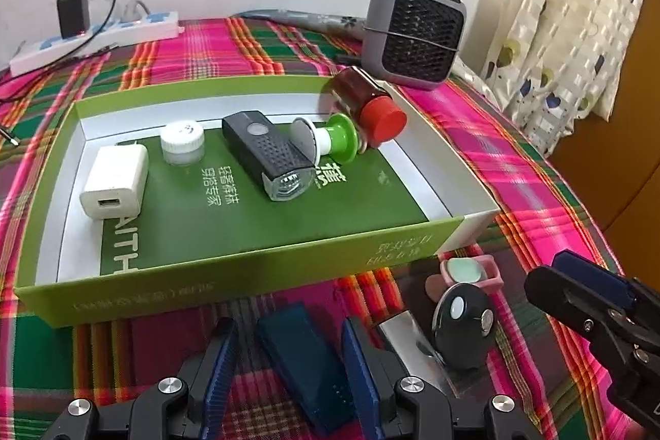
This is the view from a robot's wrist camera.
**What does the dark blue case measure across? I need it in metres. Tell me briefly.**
About 0.024 meters, judging by the image.

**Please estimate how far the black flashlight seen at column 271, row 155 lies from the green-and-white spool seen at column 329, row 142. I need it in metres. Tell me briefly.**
Around 0.039 meters.

